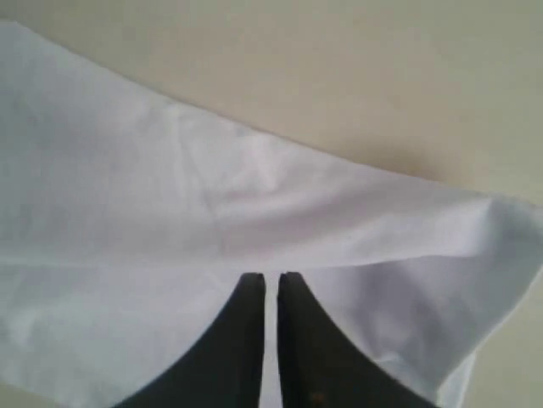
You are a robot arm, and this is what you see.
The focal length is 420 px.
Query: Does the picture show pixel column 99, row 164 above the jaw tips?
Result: Yes.
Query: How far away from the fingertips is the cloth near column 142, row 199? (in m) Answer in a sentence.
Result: Measured at the fingertips, my distance to the cloth is 0.140 m.
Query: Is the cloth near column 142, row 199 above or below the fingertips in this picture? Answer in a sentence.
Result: The cloth near column 142, row 199 appears above the fingertips in the picture.
